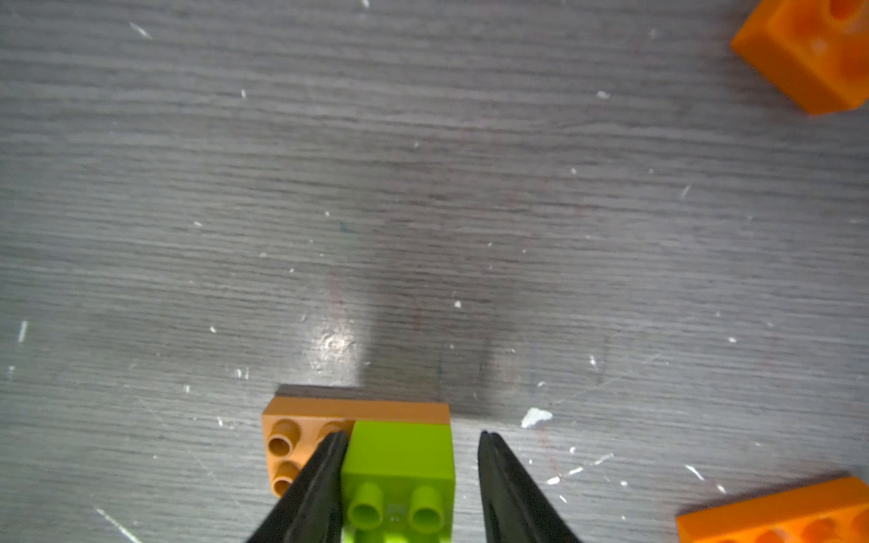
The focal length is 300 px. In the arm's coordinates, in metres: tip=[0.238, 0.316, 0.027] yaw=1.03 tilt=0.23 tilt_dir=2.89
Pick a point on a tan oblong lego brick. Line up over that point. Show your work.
Tan oblong lego brick: pixel (300, 421)
Spot straight below the gripper: (425, 446)
Offset right in the image ≈ -0.040 m
Offset up in the image ≈ 0.005 m
Image right, in the arm's axes = (cos(yaw), sin(yaw)) = (cos(1.03), sin(1.03)) = (0.515, 0.857)
Image up, in the arm's axes = (-sin(yaw), cos(yaw)) = (-0.857, 0.515)
Move = offset right * image right + offset up * image up = -0.040 * (0.515, 0.857) + 0.005 * (-0.857, 0.515) = (-0.025, -0.032) m
New position = tip + move = (0.238, 0.316) + (-0.025, -0.032) = (0.213, 0.284) m
Distance to move = sqrt((-0.025)^2 + (-0.032)^2) = 0.041 m
Lined up to begin with (within 0.02 m)? 0.041 >= 0.02, so no
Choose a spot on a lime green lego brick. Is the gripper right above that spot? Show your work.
Lime green lego brick: pixel (399, 468)
Spot straight below the gripper: (425, 446)
Offset right in the image ≈ -0.006 m
Offset up in the image ≈ 0.008 m (as if seen from straight overhead; perspective puts the point's pixel below the landing spot)
Image right, in the arm's axes = (cos(yaw), sin(yaw)) = (cos(1.03), sin(1.03)) = (0.515, 0.857)
Image up, in the arm's axes = (-sin(yaw), cos(yaw)) = (-0.857, 0.515)
Move = offset right * image right + offset up * image up = -0.006 * (0.515, 0.857) + 0.008 * (-0.857, 0.515) = (-0.010, -0.001) m
New position = tip + move = (0.238, 0.316) + (-0.010, -0.001) = (0.228, 0.315) m
Distance to move = sqrt((-0.010)^2 + (-0.001)^2) = 0.010 m
Lined up (within 0.02 m)? 0.010 < 0.02, so yes
